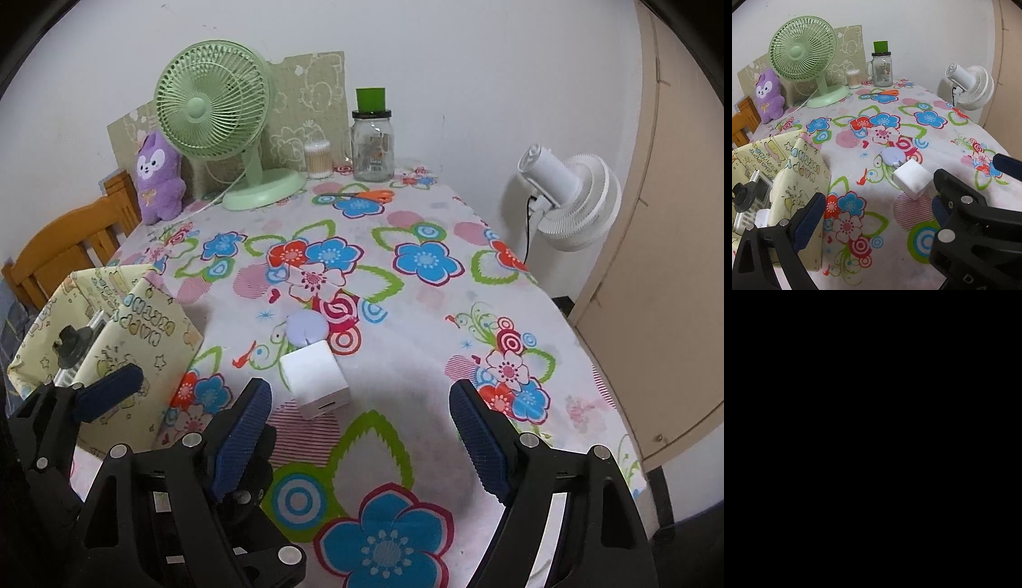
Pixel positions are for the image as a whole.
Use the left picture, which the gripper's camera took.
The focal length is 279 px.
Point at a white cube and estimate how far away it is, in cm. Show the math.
Position in the image: (315, 379)
Endpoints: (299, 348), (330, 411)
Span in the image = sqrt((330 - 299)**2 + (411 - 348)**2) = 70 px
True span ~ 5.1 cm
Distance = focal length * true span / span in the image = 279 * 5.1 / 70 = 20.3 cm
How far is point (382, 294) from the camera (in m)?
0.27
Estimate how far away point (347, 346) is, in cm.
23.3
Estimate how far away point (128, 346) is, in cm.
14.7
